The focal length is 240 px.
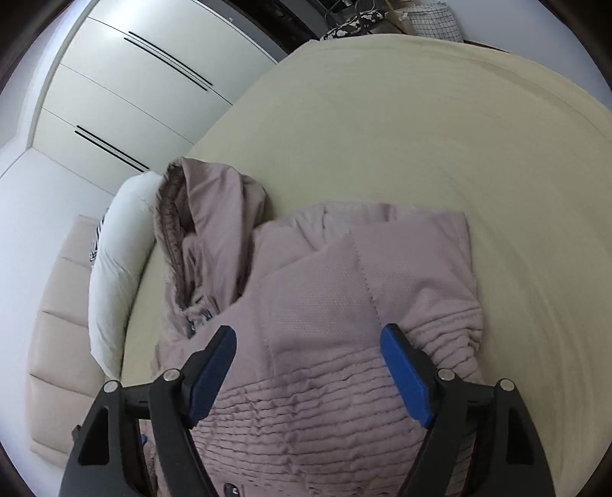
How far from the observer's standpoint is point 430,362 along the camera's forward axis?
0.077 m

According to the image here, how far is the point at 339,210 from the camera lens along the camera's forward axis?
0.591ft

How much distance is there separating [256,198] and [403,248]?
0.199 m

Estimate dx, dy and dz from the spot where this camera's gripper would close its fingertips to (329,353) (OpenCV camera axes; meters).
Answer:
(0.012, 0.012, -0.005)

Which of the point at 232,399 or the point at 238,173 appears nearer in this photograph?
the point at 232,399

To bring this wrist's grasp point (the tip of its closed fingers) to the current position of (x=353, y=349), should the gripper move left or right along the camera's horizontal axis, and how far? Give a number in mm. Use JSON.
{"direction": "right", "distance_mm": 25}

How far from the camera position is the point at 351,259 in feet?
0.443

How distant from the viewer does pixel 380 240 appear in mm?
133

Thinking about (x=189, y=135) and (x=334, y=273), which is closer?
(x=334, y=273)

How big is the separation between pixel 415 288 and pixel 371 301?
0.080 feet

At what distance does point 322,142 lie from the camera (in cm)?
28.7

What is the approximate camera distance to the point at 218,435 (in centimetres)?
13.6

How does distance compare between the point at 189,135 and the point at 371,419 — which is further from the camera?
the point at 189,135

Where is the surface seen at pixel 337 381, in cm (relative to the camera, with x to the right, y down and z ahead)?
(1.7, 6.2, 11.5)

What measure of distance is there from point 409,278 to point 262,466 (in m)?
0.146

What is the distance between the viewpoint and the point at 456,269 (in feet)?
0.360

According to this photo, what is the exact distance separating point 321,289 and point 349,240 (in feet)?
0.111

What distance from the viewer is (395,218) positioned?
0.158 m

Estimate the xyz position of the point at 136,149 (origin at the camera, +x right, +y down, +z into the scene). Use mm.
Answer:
(-1536, -1065, 1535)

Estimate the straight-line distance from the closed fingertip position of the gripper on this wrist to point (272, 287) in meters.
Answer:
0.046

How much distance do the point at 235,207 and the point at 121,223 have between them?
75.3 cm

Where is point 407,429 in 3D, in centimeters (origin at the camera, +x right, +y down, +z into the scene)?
(4.8, 7.7, 8.3)

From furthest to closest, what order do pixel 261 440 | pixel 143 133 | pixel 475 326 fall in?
pixel 143 133
pixel 261 440
pixel 475 326

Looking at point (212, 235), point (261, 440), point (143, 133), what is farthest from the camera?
point (143, 133)

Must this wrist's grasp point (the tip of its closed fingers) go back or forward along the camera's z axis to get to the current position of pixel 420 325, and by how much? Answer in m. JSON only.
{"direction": "back", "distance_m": 0.025}

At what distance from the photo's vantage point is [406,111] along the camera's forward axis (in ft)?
0.681

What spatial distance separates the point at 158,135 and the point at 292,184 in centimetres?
206.0
